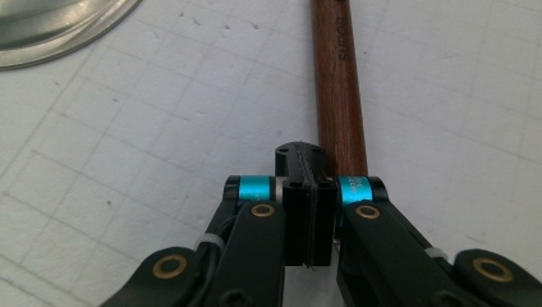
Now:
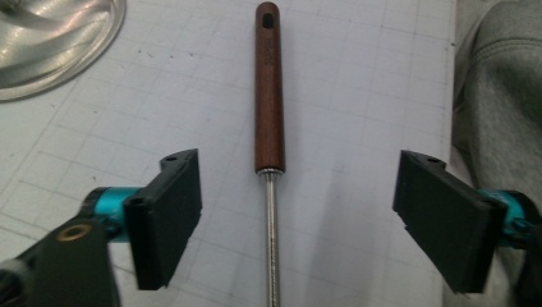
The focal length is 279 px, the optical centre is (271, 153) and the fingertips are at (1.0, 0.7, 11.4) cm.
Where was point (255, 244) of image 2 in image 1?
out of view
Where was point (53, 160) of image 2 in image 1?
[52, 167]
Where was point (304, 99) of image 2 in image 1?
[423, 116]
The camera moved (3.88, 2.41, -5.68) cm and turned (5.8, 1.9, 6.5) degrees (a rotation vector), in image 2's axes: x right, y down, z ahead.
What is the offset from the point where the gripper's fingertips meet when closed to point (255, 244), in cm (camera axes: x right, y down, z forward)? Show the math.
Same point in image 1: out of view, so can't triangulate
Depth ≈ 14.6 cm
Right of the camera = (x - centre x) * depth / focal length = (255 - 271) * 14.6 / 279 = -0.8 cm
Down from the camera = (y - centre y) * depth / focal length = (244 - 153) * 14.6 / 279 = 4.8 cm
From the fingertips = (right, down, depth) - fingertips = (-0.8, 4.8, 14.6) - (1.0, 0.7, 11.4) = (-1.8, 4.1, 3.2) cm
If I closed now, would that point be between the fingertips? no
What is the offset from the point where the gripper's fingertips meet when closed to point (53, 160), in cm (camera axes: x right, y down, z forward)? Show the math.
Same point in image 1: (52, 167)
Lens distortion: small
With the camera's turn undone = (52, 167) rotated by (-5.8, -1.9, -6.5) degrees = (38, 223)
Parallax in y = 223 - 160 = 63 px
Pixels from centre = 223 - 153 = 70 px
Depth = (focal length * move down - pixels from centre * move ahead) / parallax = (279 * 2.41 - 70 * (-5.68)) / 63 = (672.39 - (-397.6)) / 63 = 1069.99 / 63 = 17.0 cm
Right of the camera ≈ -13.5 cm
Down from the camera ≈ 0.4 cm
From the fingertips = (right, down, depth) - fingertips = (-13.5, 0.4, 17.0) - (1.0, 0.7, 11.4) = (-14.5, -0.3, 5.6) cm
If I closed now, would that point be between the fingertips? no
